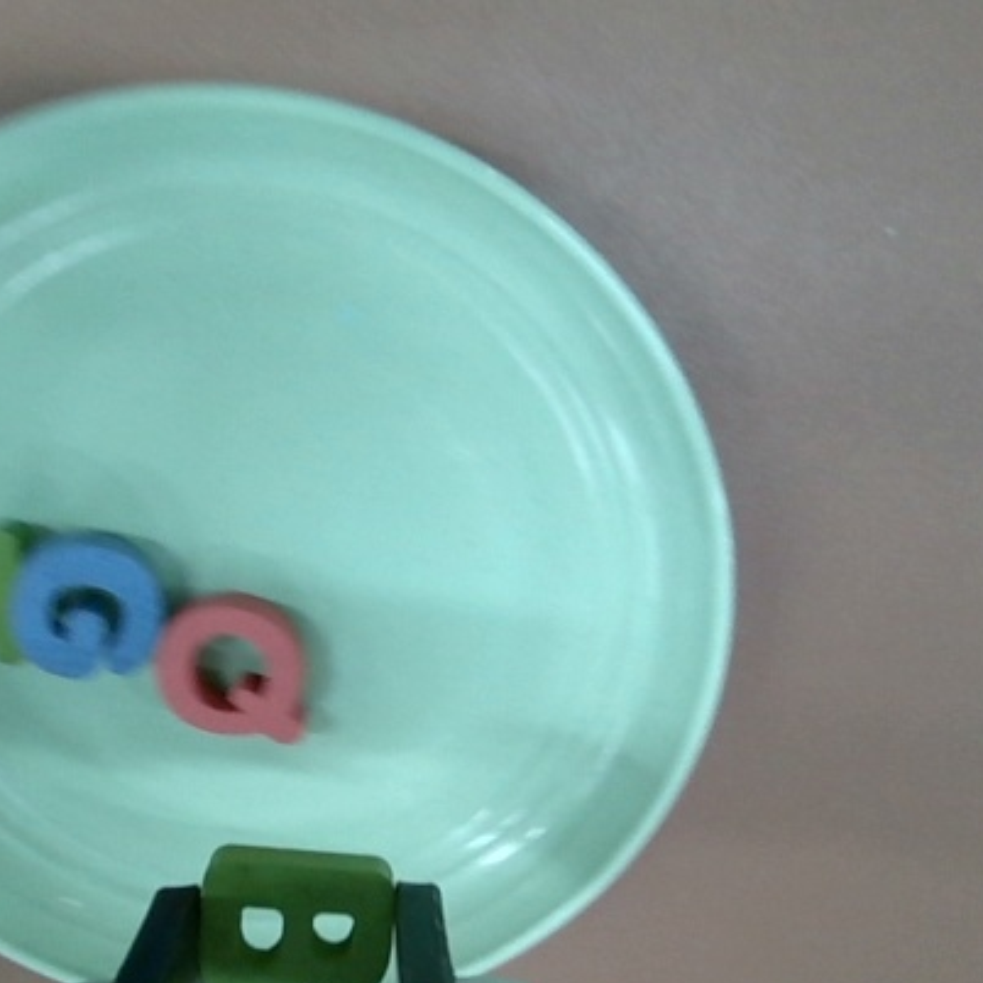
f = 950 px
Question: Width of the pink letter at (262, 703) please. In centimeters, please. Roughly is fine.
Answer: around 3cm

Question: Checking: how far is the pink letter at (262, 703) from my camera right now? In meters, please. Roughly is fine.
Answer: around 0.21m

